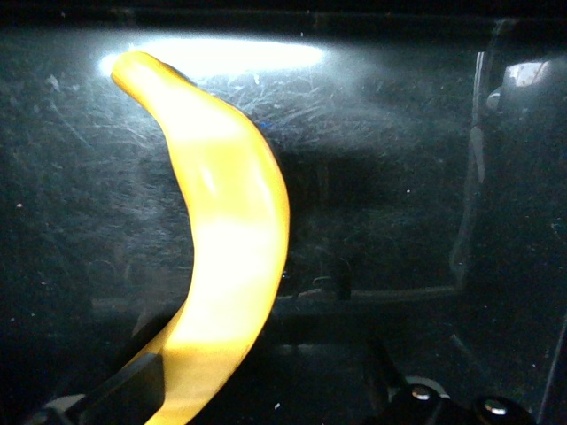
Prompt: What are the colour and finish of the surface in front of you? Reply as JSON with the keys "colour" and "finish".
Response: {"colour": "black", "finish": "glossy"}

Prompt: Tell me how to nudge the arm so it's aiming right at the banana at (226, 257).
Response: left 1.2 cm; up 4.9 cm

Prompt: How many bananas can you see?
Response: Just one

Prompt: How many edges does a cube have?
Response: Twelve edges

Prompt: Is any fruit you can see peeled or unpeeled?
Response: Unpeeled

